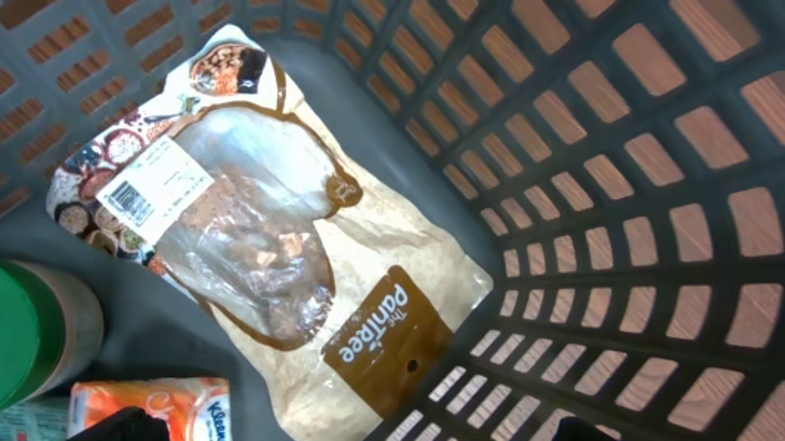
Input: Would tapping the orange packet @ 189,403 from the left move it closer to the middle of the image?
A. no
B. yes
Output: B
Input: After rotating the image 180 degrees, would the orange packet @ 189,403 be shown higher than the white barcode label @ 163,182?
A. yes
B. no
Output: A
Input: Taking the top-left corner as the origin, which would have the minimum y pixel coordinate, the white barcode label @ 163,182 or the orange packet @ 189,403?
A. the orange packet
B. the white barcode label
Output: B
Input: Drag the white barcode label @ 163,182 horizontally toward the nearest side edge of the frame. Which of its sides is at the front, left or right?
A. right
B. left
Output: B
